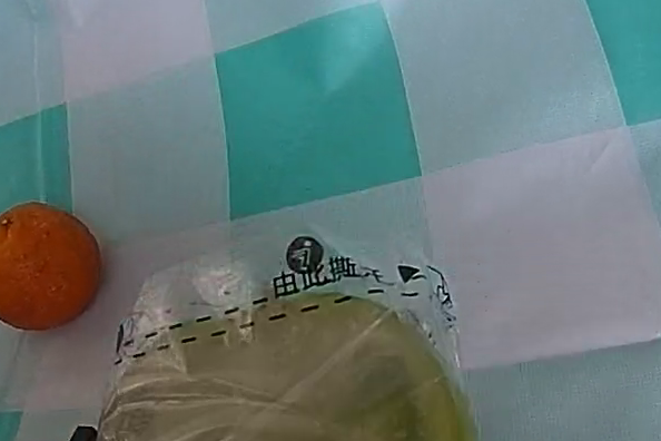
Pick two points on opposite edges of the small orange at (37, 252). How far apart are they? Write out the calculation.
Physical size ≈ 3.7 cm
Edge pixels: (37, 203), (37, 330)
Size in pixels = 330 - 203 = 127 px
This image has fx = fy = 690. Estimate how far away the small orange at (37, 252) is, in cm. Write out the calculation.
Distance = focal length * physical size / size in pixels = 690 * 3.7 / 127 = 20.1 cm
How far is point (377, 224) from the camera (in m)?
0.180
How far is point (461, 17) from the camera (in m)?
0.180
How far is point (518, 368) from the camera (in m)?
0.144
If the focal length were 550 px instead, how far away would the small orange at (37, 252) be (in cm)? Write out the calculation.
Distance = focal length * physical size / size in pixels = 550 * 3.7 / 127 = 16.0 cm
